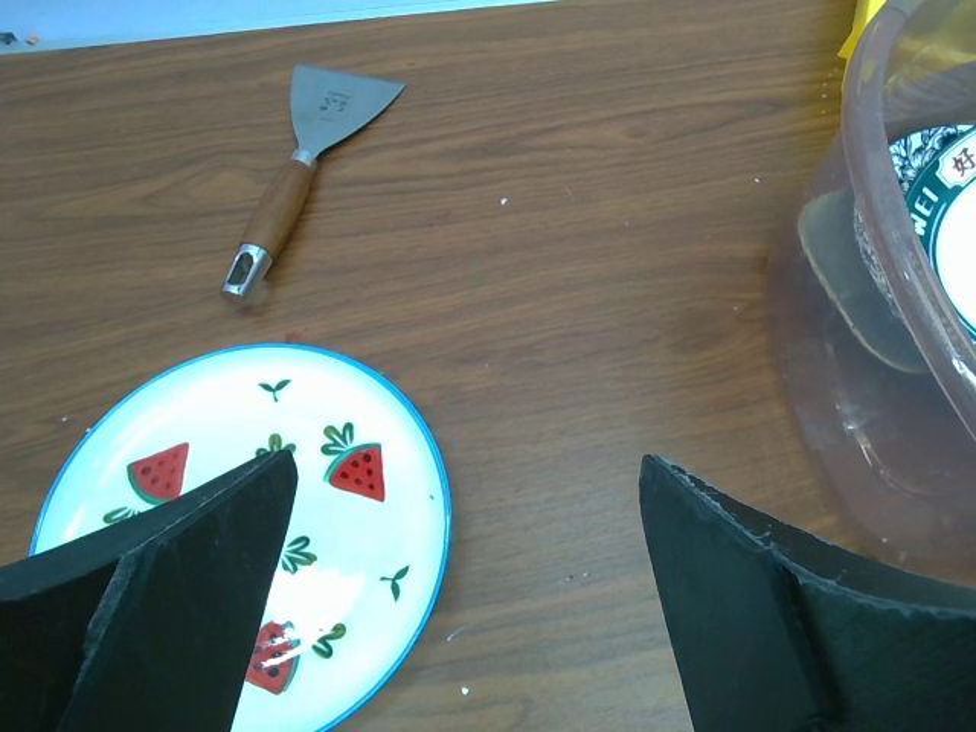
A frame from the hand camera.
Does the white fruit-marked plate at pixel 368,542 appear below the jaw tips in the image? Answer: Yes.
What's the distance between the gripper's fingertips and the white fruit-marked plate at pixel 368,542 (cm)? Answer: The fingertips are 18.1 centimeters from the white fruit-marked plate at pixel 368,542.
